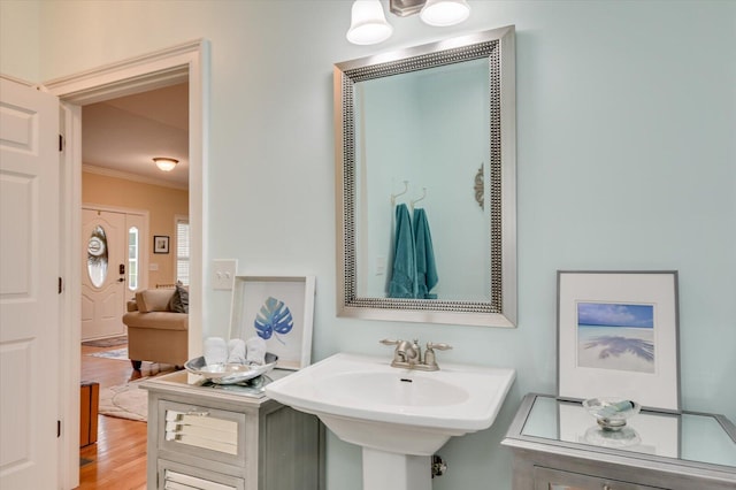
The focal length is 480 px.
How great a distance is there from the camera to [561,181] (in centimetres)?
148

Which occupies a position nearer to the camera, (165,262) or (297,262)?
(297,262)

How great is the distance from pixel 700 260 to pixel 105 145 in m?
5.99

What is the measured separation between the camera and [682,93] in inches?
52.9

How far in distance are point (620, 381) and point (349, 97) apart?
1313 millimetres

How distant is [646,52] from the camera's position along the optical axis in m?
1.39

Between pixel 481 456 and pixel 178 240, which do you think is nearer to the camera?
pixel 481 456

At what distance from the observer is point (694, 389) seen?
131cm

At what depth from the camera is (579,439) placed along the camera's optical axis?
1094mm

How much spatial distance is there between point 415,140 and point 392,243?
38 cm

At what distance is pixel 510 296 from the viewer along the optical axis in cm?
152

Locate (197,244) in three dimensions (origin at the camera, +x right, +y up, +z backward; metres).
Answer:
(-0.75, 0.00, -2.09)

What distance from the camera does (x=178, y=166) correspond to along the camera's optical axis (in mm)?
6844

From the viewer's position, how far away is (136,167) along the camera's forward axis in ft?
22.9

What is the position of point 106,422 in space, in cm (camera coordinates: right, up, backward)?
(-199, -135, -361)

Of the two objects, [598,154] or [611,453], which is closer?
[611,453]

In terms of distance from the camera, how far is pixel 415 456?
138 cm

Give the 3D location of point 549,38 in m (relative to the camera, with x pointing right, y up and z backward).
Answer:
(0.57, 0.65, -1.50)

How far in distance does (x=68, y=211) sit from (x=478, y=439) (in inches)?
94.1

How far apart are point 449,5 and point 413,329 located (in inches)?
42.3

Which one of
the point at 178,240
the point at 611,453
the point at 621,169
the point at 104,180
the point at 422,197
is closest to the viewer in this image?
the point at 611,453

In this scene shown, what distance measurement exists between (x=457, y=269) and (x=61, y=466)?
237cm

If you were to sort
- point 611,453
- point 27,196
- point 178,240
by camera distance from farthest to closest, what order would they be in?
1. point 178,240
2. point 27,196
3. point 611,453
